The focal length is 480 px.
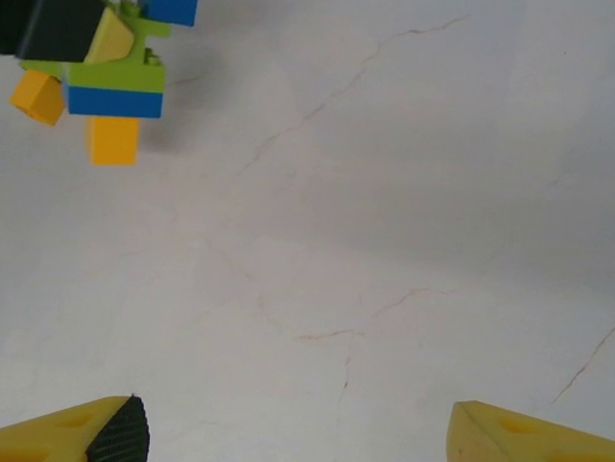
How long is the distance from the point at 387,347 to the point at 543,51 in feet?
0.787

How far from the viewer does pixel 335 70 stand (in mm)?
392

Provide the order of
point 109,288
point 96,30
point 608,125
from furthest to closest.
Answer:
1. point 109,288
2. point 608,125
3. point 96,30

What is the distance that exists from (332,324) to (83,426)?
0.257 m

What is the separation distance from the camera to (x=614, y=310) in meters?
0.284

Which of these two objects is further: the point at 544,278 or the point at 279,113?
the point at 279,113

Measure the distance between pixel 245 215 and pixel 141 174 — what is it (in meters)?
0.111

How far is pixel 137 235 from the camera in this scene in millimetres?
390

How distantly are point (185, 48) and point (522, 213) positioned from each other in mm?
327

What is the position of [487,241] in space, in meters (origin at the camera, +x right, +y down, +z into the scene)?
(0.118, 0.007, 0.316)

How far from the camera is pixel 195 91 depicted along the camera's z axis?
0.425m

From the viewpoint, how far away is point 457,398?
0.948 feet

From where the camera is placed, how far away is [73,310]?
38.3cm

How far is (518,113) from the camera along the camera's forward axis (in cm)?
34.0

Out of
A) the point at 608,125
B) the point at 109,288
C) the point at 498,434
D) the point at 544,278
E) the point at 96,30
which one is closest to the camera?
the point at 498,434

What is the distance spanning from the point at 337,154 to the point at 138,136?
0.187m

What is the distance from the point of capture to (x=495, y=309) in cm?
30.1

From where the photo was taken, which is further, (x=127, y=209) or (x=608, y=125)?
(x=127, y=209)

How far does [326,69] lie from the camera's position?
1.296 feet

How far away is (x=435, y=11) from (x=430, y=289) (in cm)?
22.5

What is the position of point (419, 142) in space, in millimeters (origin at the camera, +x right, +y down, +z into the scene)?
(82, -65, 352)

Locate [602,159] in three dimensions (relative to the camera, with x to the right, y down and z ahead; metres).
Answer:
(0.191, -0.046, 0.315)
